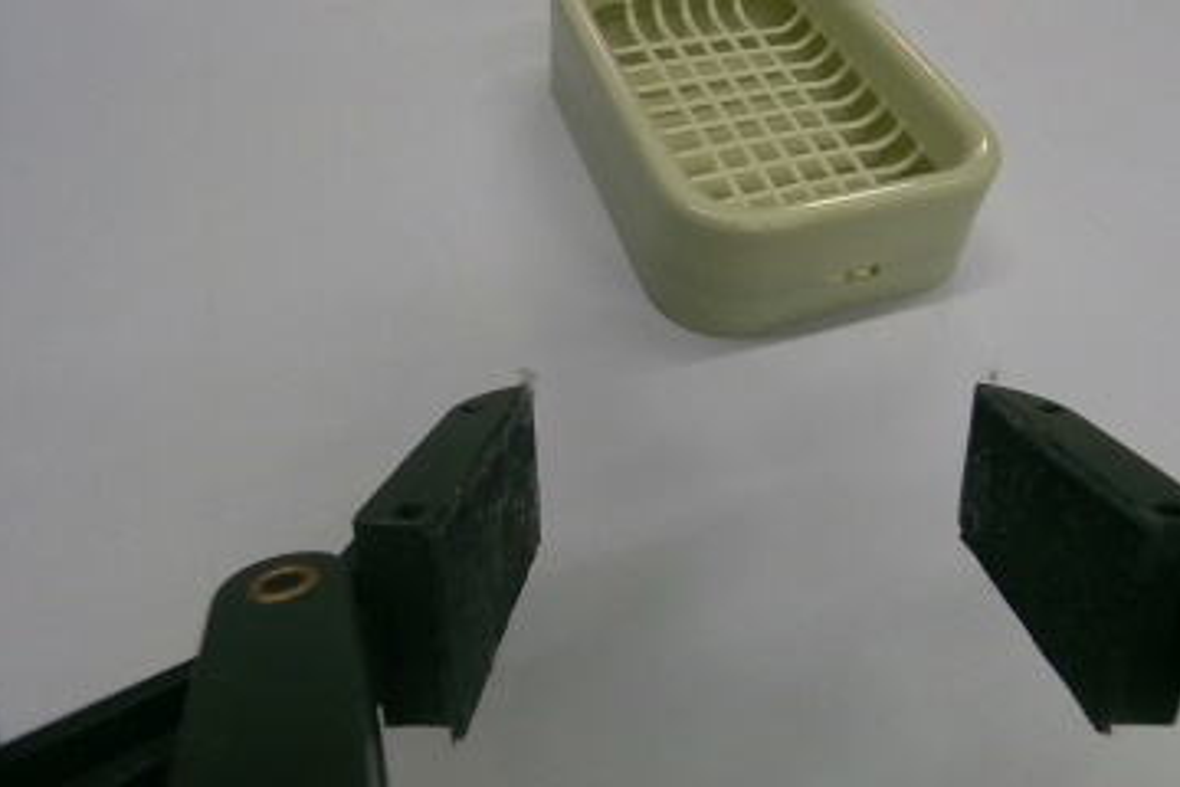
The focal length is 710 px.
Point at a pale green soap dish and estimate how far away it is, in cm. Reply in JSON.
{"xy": [791, 155], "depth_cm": 18.9}
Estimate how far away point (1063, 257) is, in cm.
19.3
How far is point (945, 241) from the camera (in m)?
0.168
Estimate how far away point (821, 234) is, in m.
0.150
